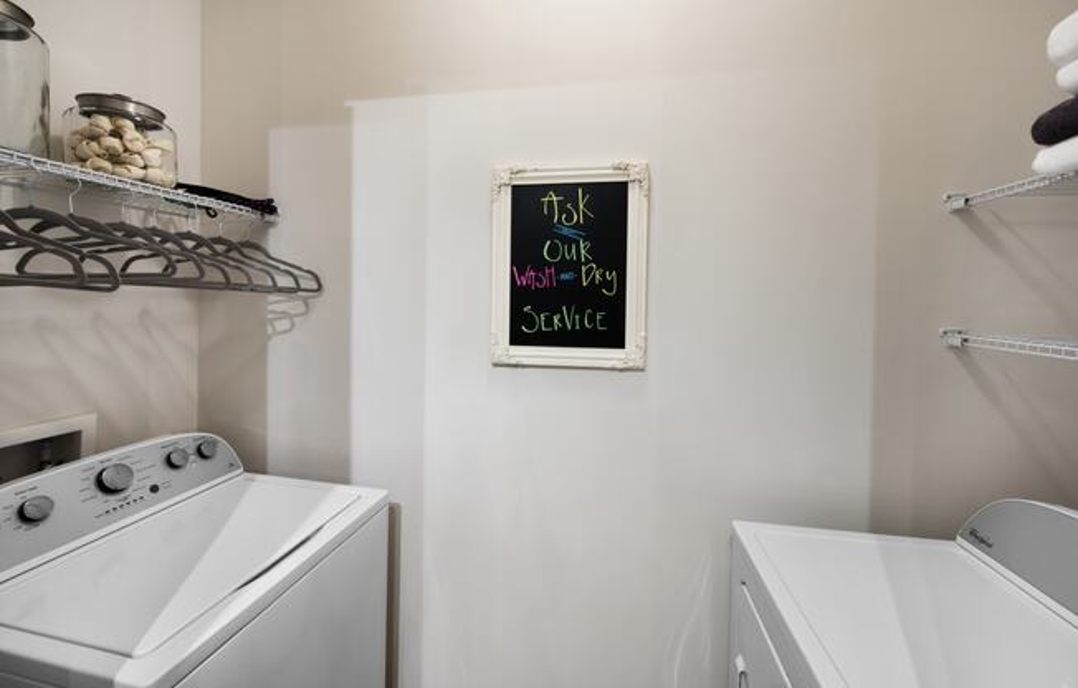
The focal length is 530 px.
Going straight from pixel x=104, y=356 to the chalkboard sign located at x=571, y=267 covers 1058 mm.
Going straight from pixel x=252, y=315 to the white picture frame located at x=630, y=277 covers 968 mm.
Going straight from pixel x=673, y=402 to pixel x=7, y=313 covers 1344 mm.
